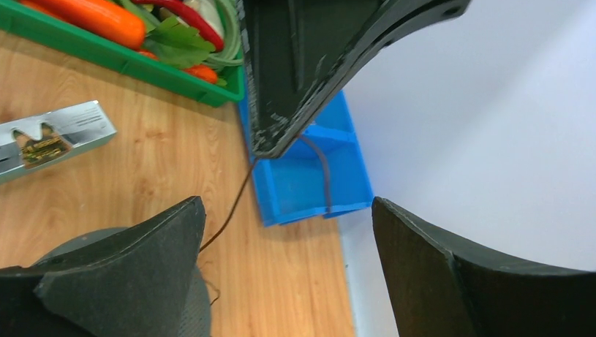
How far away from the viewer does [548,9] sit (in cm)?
54.6

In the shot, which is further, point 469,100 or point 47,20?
point 469,100

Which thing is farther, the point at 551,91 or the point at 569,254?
the point at 551,91

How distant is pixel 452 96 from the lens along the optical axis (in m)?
0.63

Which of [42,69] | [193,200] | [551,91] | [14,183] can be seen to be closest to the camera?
[193,200]

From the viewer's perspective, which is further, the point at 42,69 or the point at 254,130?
the point at 42,69

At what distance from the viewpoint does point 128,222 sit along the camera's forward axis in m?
0.40

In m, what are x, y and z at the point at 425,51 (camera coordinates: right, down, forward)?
(0.276, -0.254, 0.685)

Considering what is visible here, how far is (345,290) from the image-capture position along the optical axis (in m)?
0.67

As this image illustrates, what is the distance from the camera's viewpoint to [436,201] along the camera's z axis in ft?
2.00

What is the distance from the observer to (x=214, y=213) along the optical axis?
497 mm

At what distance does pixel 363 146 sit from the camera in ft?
2.44

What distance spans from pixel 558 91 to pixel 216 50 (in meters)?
0.58

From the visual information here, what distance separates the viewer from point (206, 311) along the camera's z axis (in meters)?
0.37

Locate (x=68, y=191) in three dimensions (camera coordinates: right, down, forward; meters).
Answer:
(-0.271, 0.028, 0.360)

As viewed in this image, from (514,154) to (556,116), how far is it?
0.268ft

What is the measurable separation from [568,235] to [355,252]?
1.221ft

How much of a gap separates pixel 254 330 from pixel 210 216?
0.618ft

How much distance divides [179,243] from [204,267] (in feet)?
1.21

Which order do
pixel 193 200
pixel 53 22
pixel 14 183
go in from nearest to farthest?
pixel 193 200, pixel 14 183, pixel 53 22

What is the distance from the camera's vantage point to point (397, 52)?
2.401 feet

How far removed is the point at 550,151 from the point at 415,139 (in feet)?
0.73

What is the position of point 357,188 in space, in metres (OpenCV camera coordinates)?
(0.125, 0.042, 0.664)
